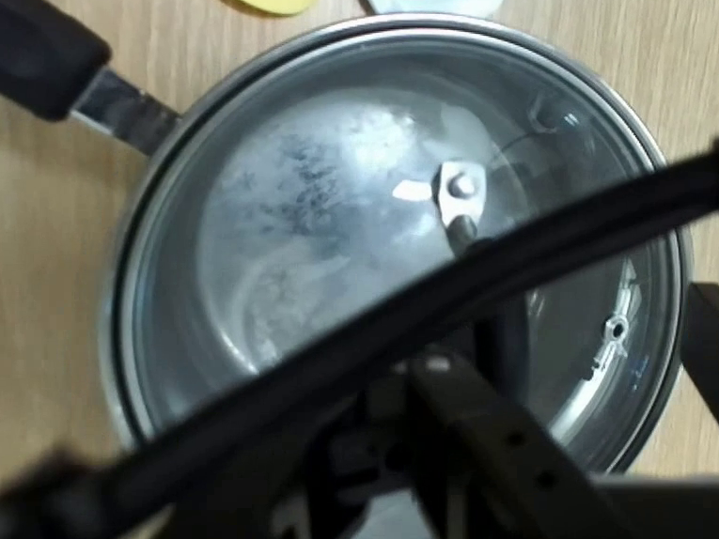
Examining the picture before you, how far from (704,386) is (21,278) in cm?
23.6

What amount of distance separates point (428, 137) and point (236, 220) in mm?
81

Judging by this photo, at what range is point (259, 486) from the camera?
96 millimetres

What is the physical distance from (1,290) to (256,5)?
0.459ft

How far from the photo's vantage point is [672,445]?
1.142 ft

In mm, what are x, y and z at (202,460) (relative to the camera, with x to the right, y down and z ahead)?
(-23, 28, 108)

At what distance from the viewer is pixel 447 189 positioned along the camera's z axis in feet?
0.909

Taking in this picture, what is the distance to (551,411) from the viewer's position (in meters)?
0.252

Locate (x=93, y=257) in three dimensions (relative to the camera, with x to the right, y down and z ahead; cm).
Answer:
(-9.8, -0.5, 27.5)

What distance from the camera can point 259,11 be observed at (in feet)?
0.875

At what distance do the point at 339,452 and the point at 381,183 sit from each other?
17.3cm

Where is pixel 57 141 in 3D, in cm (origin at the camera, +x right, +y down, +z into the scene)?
(-10.7, -4.6, 26.4)

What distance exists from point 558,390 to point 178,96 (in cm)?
18.1

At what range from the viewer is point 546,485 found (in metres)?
0.086

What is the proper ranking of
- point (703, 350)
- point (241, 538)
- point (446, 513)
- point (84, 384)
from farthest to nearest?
point (84, 384)
point (703, 350)
point (446, 513)
point (241, 538)

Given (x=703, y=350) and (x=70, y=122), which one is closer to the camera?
(x=703, y=350)

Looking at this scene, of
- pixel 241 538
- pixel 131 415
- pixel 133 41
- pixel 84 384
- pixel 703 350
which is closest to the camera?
pixel 241 538

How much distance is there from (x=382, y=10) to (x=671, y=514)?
0.739 ft

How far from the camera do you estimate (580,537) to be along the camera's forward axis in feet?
0.244

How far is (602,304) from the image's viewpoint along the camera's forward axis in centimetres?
24.2

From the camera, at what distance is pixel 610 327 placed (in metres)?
0.240

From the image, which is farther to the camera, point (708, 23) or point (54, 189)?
point (708, 23)

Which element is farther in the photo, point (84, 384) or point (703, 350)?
point (84, 384)
